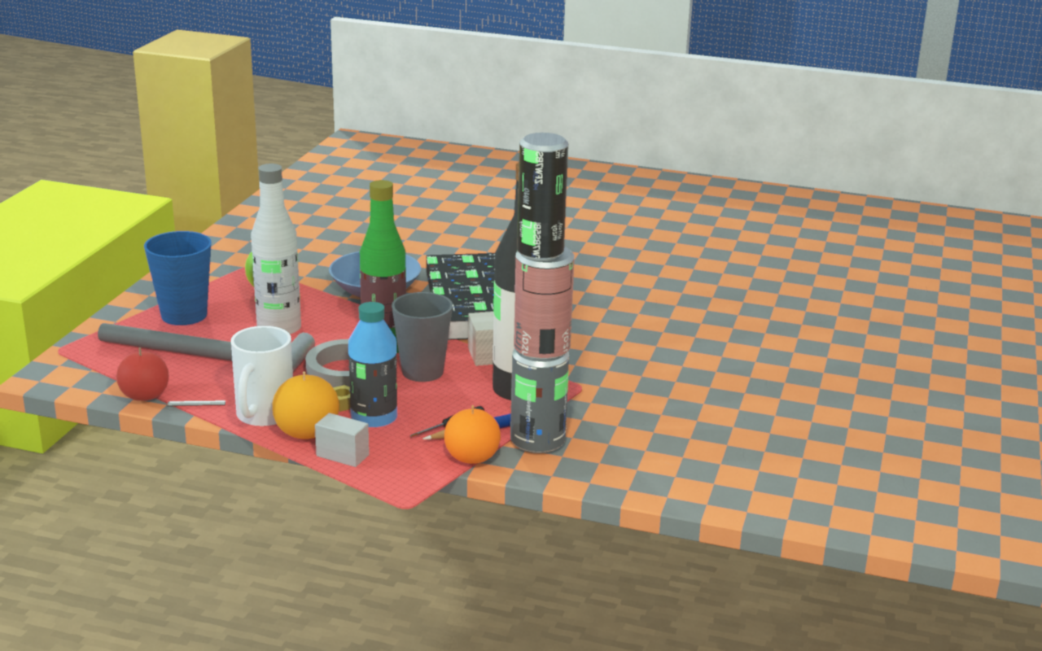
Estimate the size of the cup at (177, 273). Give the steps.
Actual size ≈ 13.2 cm
Endpoints: (177, 231), (177, 325)
Size in pixels = 325 − 231 = 94 px
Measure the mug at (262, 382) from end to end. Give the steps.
Actual size ≈ 12.1 cm
Endpoints: (260, 326), (265, 424)
Size in pixels = √((265 − 260)² + (424 − 326)²) = 98 px
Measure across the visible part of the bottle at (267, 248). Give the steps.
Actual size ≈ 5.7 cm
Endpoints: (252, 250), (296, 247)
Size in pixels = √((296 − 252)² + (250 − 247)²) = 44 px
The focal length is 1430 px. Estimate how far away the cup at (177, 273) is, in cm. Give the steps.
Depth = focal length × actual size ÷ size in pixels = 1430 × 13.2 ÷ 94 = 200.8 cm
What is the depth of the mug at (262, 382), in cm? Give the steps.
Depth = focal length × actual size ÷ size in pixels = 1430 × 12.1 ÷ 98 = 176.6 cm
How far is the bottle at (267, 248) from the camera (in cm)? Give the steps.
Depth = focal length × actual size ÷ size in pixels = 1430 × 5.7 ÷ 44 = 185.2 cm
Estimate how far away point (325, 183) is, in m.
2.465
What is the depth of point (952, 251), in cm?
226.4
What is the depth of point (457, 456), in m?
1.642
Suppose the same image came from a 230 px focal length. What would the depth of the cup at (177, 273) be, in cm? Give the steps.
Depth = focal length × actual size ÷ size in pixels = 230 × 13.2 ÷ 94 = 32.3 cm
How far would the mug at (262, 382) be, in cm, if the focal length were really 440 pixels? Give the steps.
Depth = focal length × actual size ÷ size in pixels = 440 × 12.1 ÷ 98 = 54.3 cm
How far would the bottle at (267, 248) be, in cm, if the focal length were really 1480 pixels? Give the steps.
Depth = focal length × actual size ÷ size in pixels = 1480 × 5.7 ÷ 44 = 191.7 cm
